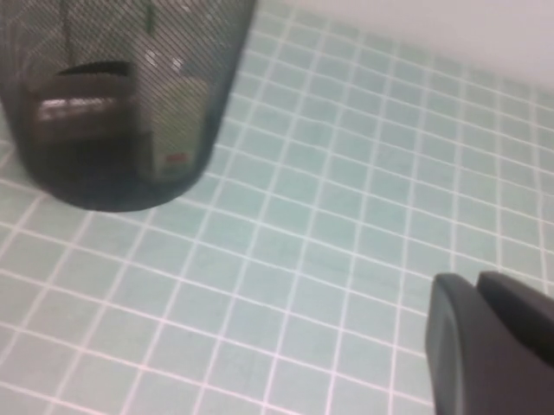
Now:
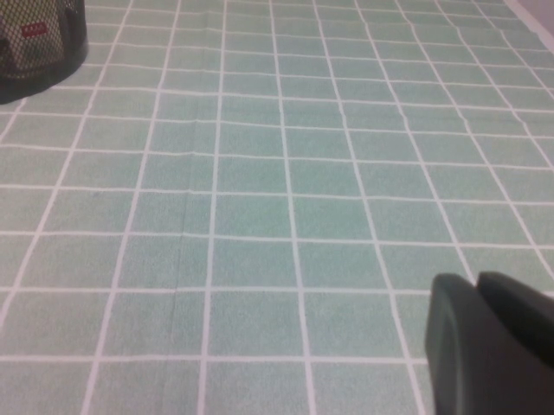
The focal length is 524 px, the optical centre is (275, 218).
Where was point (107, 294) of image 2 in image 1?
out of view
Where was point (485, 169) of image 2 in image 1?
hidden
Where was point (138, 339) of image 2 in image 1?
out of view
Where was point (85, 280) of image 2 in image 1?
out of view
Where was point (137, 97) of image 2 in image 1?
[240, 226]
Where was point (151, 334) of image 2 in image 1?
out of view
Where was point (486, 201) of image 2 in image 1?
out of view
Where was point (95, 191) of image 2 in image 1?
[190, 334]
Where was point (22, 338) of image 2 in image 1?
out of view
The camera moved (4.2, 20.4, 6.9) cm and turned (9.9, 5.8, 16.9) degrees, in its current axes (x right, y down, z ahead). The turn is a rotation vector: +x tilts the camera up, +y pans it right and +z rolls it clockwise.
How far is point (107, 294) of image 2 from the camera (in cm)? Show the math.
Same point in image 1: out of view, so can't triangulate
Depth by eye ≈ 26.6 cm
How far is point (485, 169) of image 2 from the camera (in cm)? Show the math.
Same point in image 1: hidden, so can't triangulate
Depth by eye ≈ 36.3 cm
